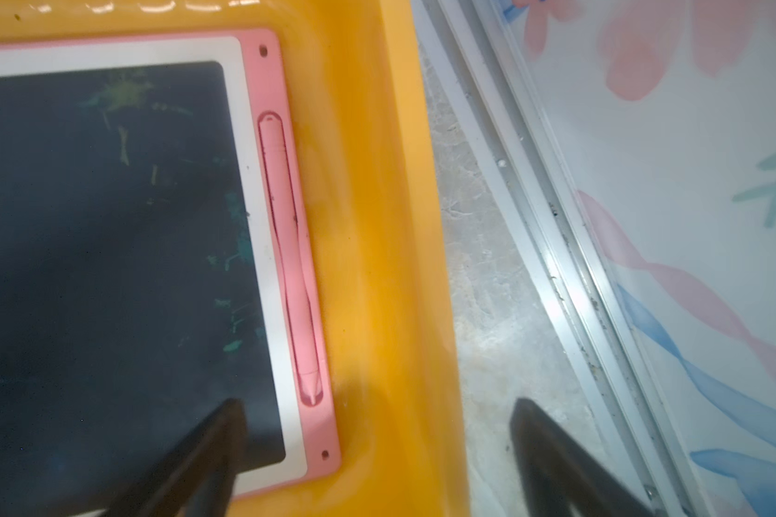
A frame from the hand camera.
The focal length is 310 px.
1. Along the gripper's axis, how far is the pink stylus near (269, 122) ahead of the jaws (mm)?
To be level with the pink stylus near (269, 122), the gripper must still advance 81 millimetres.
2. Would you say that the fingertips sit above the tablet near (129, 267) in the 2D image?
No.
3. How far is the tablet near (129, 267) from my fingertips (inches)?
The tablet near (129, 267) sits 4.7 inches from the gripper's fingertips.
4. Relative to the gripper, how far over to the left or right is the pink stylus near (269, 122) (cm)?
The lateral move that lines the hand up with the pink stylus near (269, 122) is 5.2 centimetres to the left.
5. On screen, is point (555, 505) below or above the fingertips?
Point (555, 505) appears below the fingertips in the photo.
